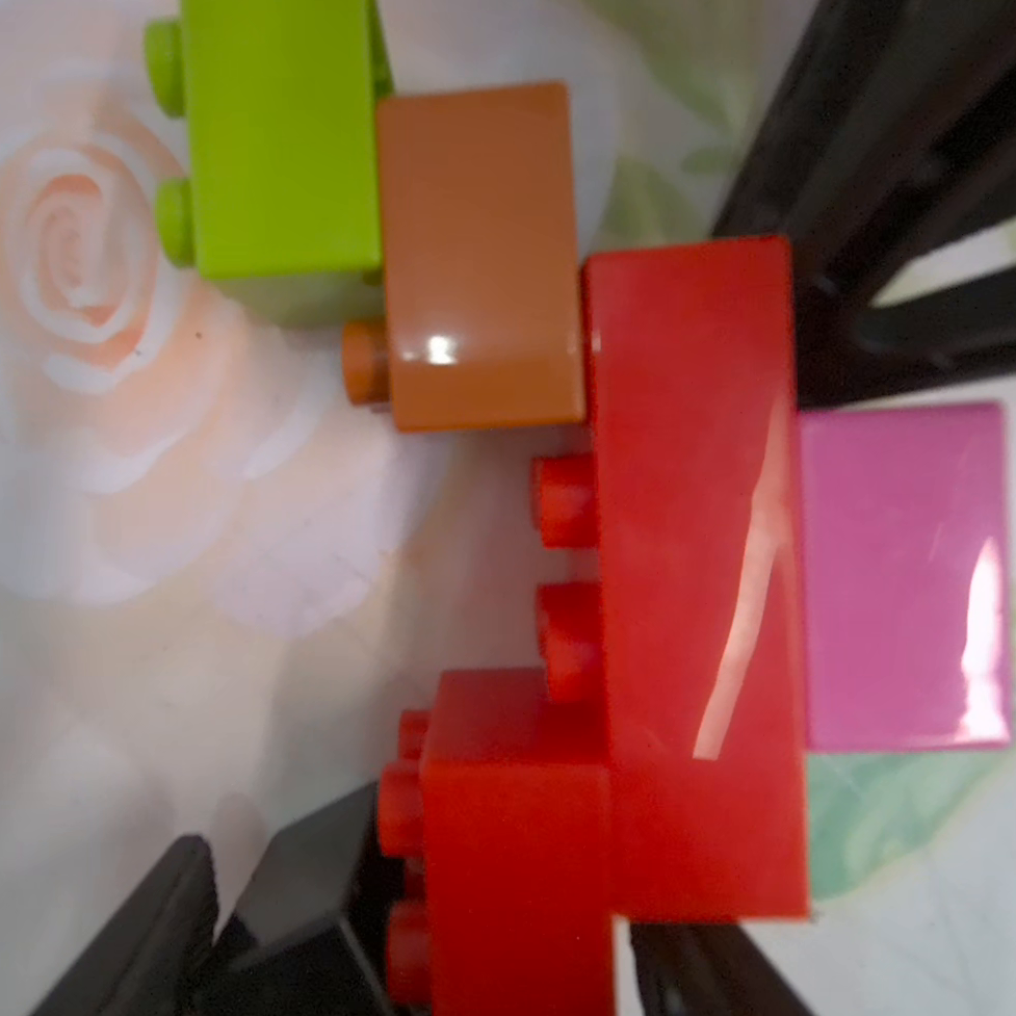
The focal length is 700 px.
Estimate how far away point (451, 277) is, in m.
0.076
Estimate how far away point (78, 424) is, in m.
0.110
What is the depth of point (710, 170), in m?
0.101
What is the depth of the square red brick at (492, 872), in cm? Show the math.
Real size ≈ 1.9 cm
Edge pixels: (425, 874), (608, 869)
Apparent size = √((608 − 425)² + (874 − 869)²) = 183 px
Distance = focal length × real size / apparent size = 700 × 1.9 / 183 = 7.3 cm
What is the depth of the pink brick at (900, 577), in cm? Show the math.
Real size ≈ 2.0 cm
Edge pixels: (805, 580), (1008, 575)
Apparent size = √((1008 − 805)² + (580 − 575)²) = 203 px
Distance = focal length × real size / apparent size = 700 × 2.0 / 203 = 6.9 cm
